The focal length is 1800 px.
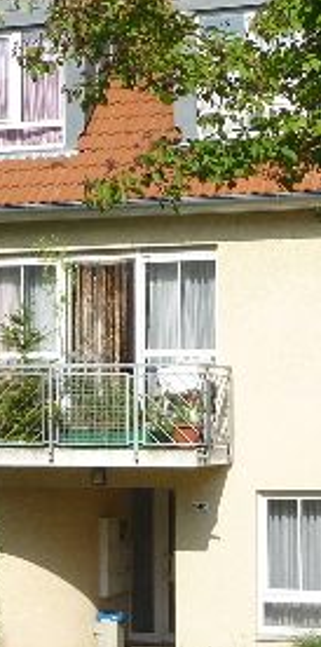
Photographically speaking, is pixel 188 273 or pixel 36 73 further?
pixel 188 273

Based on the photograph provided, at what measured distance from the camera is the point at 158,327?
22480mm

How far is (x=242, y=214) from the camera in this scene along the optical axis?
21.8m

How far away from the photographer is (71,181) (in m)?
22.4

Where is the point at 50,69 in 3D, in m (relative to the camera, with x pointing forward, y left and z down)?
(11.95, 0.73, -1.68)

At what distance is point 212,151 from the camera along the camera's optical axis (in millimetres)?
11027

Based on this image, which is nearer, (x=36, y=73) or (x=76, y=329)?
(x=36, y=73)

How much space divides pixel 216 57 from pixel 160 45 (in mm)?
446

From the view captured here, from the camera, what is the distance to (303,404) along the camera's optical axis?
849 inches

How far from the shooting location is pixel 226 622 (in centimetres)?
2183

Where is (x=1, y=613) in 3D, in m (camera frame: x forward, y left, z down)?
(22.89, 2.03, 3.69)

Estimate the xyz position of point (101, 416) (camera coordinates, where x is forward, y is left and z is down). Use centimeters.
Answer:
(2138, 69, 110)

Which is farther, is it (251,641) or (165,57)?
(251,641)

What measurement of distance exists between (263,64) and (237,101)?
0.46m

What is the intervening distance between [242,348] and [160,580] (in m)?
5.02

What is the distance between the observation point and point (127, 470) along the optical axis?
883 inches

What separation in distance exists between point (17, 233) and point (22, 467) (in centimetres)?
300

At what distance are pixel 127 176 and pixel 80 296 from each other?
37.6 ft

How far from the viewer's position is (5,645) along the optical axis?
898 inches

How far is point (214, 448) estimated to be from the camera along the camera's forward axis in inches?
842

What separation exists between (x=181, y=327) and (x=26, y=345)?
1951mm
